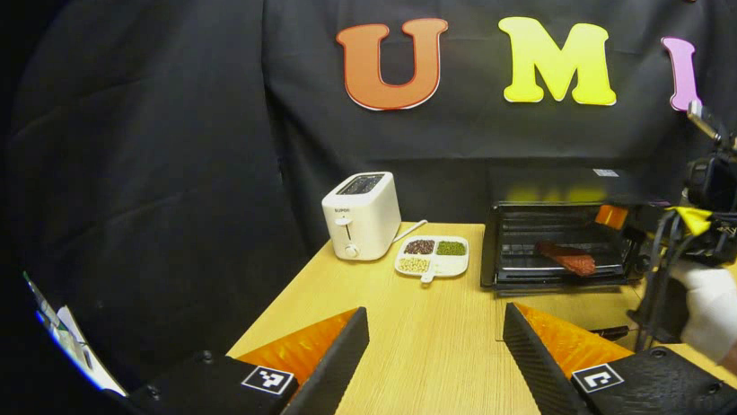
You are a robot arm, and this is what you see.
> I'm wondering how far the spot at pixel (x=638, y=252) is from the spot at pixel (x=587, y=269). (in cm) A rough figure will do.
10cm
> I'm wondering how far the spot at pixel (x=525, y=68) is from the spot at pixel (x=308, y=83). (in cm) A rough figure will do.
57cm
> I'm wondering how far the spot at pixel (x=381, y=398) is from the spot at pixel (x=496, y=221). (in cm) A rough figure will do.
33cm
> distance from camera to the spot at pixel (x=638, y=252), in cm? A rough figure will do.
31cm
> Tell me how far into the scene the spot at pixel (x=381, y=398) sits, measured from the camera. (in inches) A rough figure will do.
12in
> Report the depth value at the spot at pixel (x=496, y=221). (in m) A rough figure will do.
0.38m
